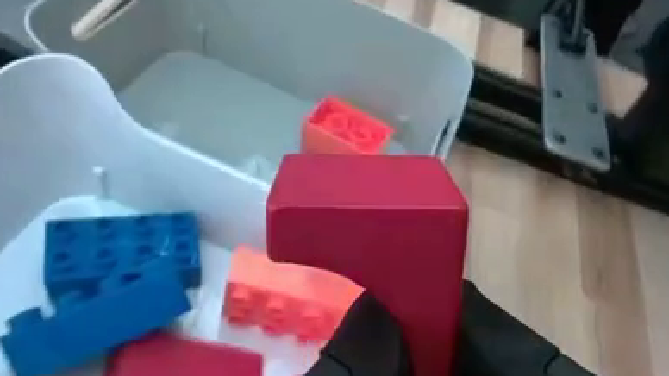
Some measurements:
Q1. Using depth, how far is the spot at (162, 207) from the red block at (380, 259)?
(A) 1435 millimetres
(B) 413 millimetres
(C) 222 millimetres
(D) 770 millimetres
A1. C

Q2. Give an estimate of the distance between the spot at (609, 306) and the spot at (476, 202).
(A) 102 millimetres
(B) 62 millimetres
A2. A

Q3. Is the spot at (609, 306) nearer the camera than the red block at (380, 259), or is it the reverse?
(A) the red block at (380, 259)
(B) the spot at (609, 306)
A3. A

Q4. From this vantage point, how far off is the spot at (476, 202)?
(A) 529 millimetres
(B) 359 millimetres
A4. B

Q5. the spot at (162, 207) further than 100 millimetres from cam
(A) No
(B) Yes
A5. B

